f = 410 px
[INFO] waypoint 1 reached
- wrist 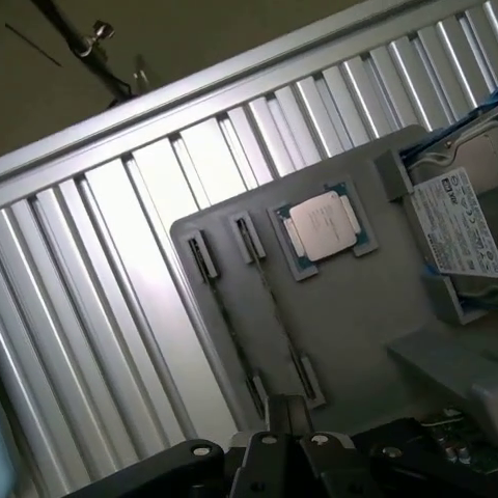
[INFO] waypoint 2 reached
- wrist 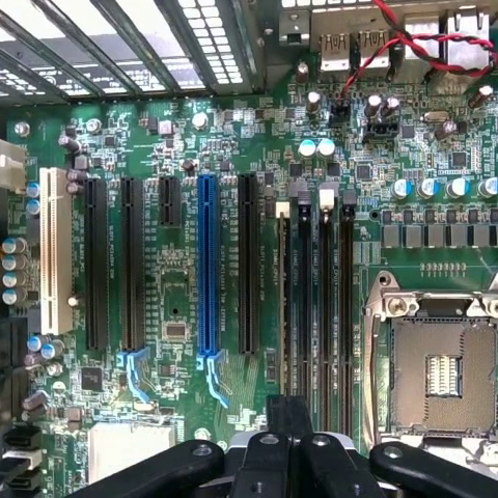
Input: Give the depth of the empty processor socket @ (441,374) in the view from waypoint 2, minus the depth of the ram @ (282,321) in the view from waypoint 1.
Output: -10.2 cm
